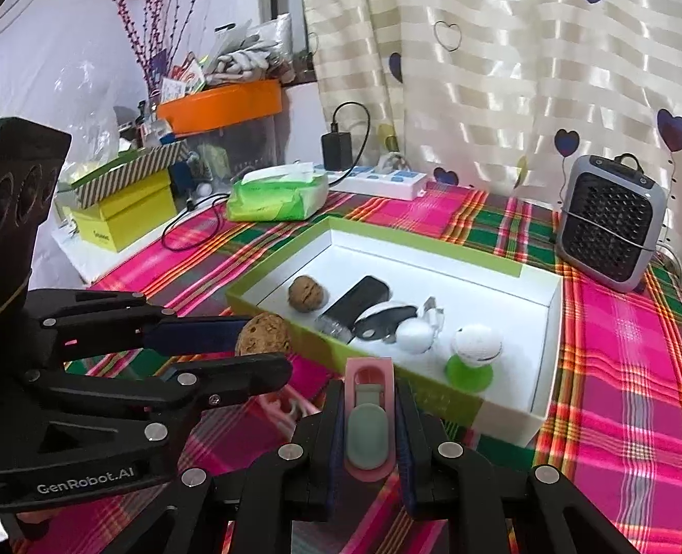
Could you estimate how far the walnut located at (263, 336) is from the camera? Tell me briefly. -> The walnut located at (263, 336) sits 13.3 cm from the camera.
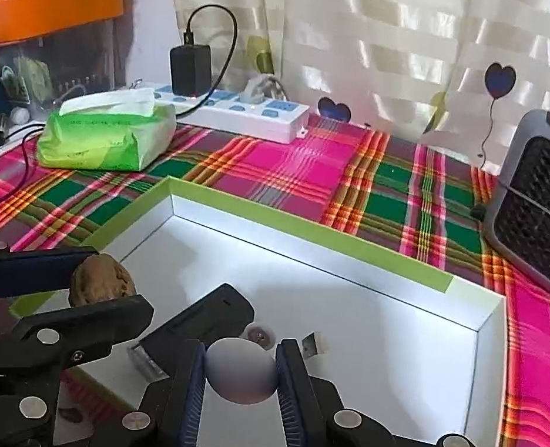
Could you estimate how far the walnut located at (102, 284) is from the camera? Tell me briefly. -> The walnut located at (102, 284) sits 12.4 cm from the camera.
